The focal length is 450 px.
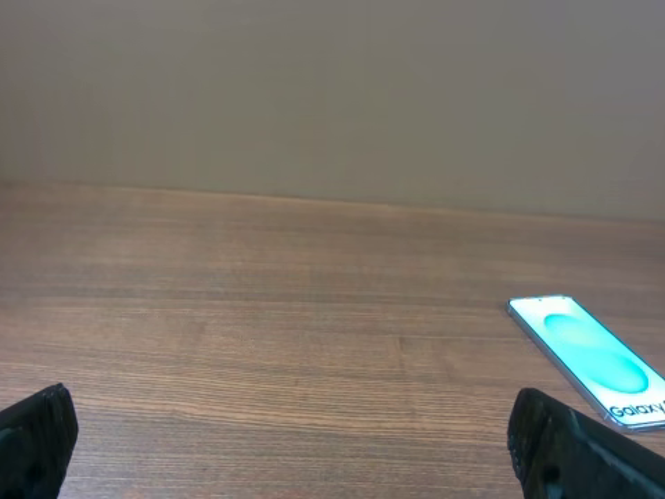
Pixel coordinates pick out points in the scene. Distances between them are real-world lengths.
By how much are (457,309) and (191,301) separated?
246mm

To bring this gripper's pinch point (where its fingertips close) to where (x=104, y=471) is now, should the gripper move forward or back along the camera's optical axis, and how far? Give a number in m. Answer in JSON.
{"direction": "forward", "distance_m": 0.156}

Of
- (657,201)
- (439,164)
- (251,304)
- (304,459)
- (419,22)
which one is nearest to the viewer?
(304,459)

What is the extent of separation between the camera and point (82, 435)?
0.882 ft

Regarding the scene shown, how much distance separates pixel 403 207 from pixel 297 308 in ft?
0.91

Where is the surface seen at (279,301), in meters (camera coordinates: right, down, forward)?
(-0.050, 0.048, 0.412)

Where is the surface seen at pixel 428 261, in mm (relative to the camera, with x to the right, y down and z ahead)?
(105, 13, 502)

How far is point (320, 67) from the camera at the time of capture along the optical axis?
53.8 cm

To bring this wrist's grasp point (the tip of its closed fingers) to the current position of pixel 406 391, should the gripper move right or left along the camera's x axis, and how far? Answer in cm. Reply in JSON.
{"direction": "right", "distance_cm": 6.2}

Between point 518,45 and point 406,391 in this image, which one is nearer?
point 406,391

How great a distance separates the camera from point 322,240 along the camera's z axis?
0.52 m

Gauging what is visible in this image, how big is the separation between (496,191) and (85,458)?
56.4 centimetres

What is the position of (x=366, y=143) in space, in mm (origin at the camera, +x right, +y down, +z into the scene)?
(43, -137, 588)

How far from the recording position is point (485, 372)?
360mm

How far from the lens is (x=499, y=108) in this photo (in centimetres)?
57.1

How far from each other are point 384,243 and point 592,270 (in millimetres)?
231

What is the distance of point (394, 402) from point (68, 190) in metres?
0.51

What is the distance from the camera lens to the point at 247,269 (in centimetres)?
45.3

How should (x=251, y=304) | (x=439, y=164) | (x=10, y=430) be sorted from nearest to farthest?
1. (x=10, y=430)
2. (x=251, y=304)
3. (x=439, y=164)

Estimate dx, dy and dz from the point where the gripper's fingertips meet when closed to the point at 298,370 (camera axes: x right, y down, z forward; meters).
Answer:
(-0.018, 0.058, 0.245)

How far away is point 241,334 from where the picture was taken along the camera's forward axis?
0.37 meters

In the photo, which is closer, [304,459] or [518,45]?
[304,459]

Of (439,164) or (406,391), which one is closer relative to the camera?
(406,391)

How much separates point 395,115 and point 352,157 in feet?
0.24

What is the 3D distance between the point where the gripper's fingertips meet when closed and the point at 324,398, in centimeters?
23.4

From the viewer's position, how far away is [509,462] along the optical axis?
0.954 ft

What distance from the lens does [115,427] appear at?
0.28m
